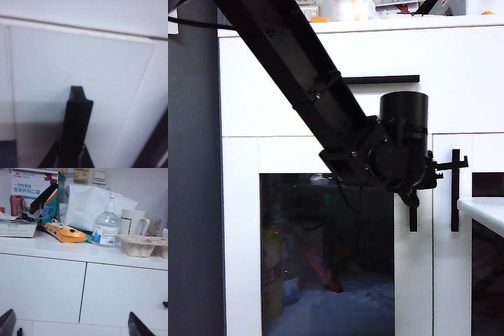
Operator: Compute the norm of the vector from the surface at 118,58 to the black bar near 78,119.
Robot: 3.6 cm
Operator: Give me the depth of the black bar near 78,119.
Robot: 7.6 cm
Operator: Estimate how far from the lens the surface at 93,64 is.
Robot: 8.1 cm
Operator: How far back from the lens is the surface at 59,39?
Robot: 7.3 cm
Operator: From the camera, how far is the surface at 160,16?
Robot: 7.7 cm
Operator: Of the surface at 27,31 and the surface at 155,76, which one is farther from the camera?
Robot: the surface at 155,76
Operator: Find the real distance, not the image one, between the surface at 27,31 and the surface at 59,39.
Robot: 1.4 cm
